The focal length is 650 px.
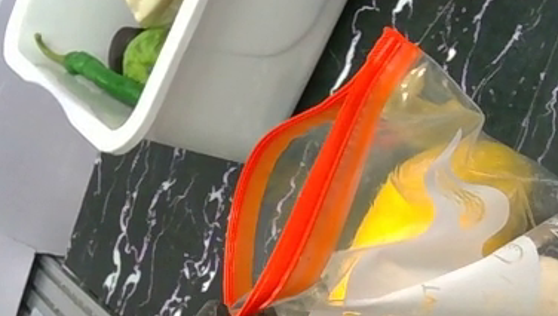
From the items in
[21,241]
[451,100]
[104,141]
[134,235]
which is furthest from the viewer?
[21,241]

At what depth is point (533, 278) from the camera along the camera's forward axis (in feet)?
0.610

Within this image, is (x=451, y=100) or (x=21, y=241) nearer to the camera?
(x=451, y=100)

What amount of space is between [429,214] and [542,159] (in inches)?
9.11

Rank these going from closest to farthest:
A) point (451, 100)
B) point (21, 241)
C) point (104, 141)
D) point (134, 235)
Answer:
point (451, 100) → point (104, 141) → point (134, 235) → point (21, 241)

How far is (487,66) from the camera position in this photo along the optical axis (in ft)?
1.382

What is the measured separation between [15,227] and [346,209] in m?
0.707

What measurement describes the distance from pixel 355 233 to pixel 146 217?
1.689 ft

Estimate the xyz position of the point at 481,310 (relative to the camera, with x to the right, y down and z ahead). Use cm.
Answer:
(5.7, 4.3, 17.8)

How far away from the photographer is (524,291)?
184mm

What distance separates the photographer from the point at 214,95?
460mm

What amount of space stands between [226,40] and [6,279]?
505 mm

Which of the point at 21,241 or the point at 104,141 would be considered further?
the point at 21,241

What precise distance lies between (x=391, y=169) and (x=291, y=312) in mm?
51

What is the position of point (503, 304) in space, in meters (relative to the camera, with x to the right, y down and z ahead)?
(0.064, 0.042, 0.181)

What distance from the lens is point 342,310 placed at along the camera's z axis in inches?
6.25

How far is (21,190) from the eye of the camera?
2.525 ft

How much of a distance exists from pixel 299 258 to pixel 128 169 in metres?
0.588

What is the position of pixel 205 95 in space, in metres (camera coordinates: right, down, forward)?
(-0.051, -0.042, 0.455)

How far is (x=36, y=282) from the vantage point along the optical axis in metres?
0.802

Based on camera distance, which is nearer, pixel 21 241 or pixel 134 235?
pixel 134 235

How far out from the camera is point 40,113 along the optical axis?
765 millimetres

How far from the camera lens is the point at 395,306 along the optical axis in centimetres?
16.6
